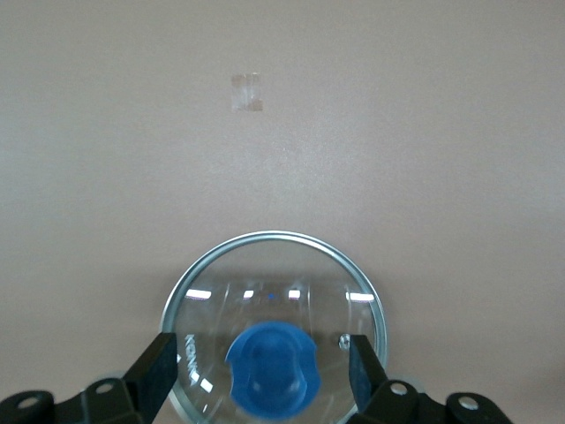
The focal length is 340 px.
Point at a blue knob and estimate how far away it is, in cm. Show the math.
Pixel: (271, 366)
Edge pixels: (231, 377), (316, 364)
Span in the image = √((316 − 231)² + (377 − 364)²) = 86 px
True span ≈ 5.7 cm
Distance from the camera = focal length × true span / span in the image = 340 × 5.7 / 86 = 22.5 cm
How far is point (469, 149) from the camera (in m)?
0.265
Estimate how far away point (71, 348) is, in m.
0.258
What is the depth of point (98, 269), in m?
0.258
